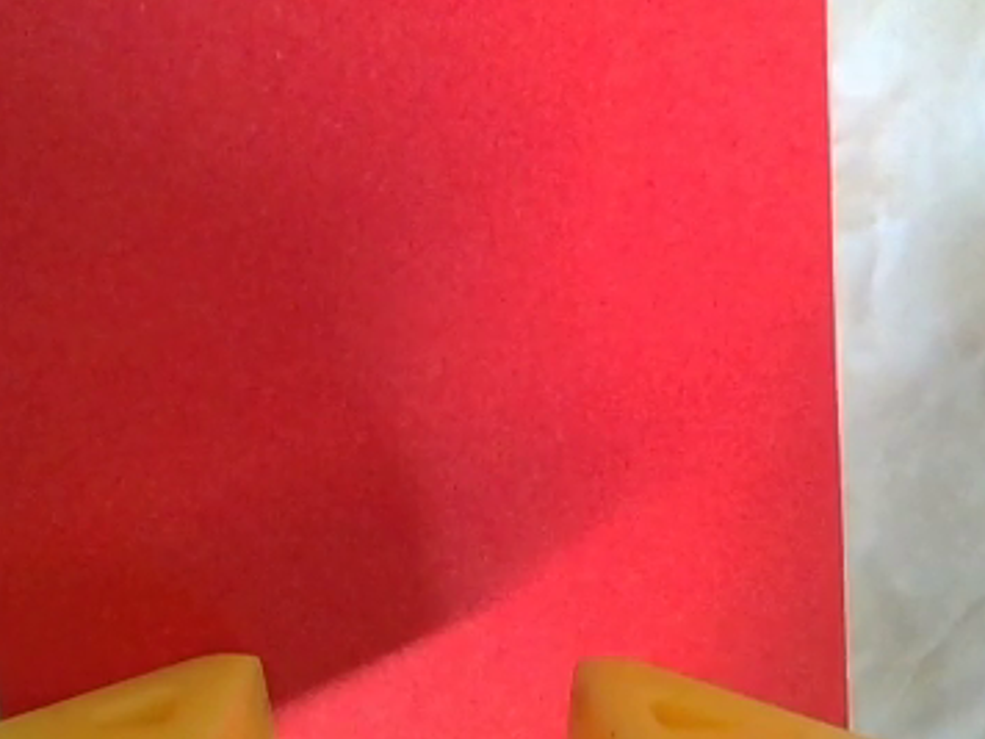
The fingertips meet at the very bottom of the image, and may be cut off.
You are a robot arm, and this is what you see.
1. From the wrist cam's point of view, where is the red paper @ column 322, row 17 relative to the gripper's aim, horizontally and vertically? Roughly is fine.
left 0 inches, up 2 inches
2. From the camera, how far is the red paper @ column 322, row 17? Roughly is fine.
3 inches
